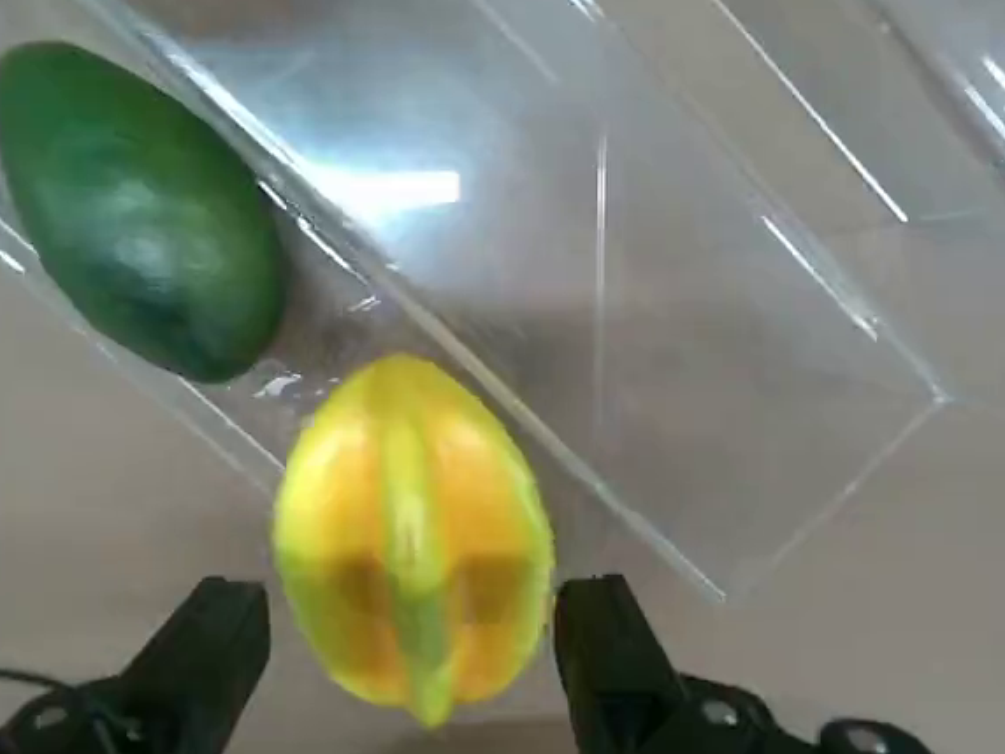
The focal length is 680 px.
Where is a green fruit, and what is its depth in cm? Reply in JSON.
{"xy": [141, 211], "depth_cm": 15.6}
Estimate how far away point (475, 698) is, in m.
0.186
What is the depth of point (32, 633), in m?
0.259
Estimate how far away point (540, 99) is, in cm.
23.4
